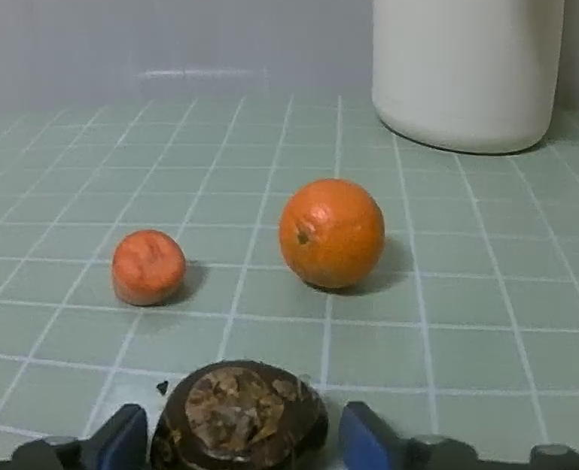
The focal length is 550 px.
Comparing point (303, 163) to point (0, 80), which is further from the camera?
point (0, 80)

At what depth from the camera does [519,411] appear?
0.552 ft

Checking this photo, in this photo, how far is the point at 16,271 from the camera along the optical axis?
244 millimetres

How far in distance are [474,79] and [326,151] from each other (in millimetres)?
103

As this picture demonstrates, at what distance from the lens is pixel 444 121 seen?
1.099ft

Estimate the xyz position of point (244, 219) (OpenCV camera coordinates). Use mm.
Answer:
(-22, -8, 280)

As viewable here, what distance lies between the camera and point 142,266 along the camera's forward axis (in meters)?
0.213

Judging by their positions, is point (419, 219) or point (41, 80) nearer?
point (419, 219)

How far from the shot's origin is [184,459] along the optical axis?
0.431 feet

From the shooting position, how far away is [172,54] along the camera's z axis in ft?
1.540

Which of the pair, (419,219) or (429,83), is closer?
(419,219)

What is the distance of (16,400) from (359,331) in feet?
0.419

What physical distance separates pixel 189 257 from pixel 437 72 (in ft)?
0.619

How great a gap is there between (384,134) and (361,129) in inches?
0.69

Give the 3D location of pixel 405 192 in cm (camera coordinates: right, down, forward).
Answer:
(6.3, -2.3, 30.0)

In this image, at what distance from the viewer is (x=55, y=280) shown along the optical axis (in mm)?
237

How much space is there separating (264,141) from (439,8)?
0.469 feet

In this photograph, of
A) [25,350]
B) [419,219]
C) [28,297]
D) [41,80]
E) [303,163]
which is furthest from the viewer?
[41,80]

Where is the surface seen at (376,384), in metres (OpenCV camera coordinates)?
(0.030, 0.050, 0.182)

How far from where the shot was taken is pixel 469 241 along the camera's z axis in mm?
257

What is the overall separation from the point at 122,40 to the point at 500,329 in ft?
1.338

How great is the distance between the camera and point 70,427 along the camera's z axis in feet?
0.542

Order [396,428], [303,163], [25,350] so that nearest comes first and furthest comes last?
[396,428], [25,350], [303,163]
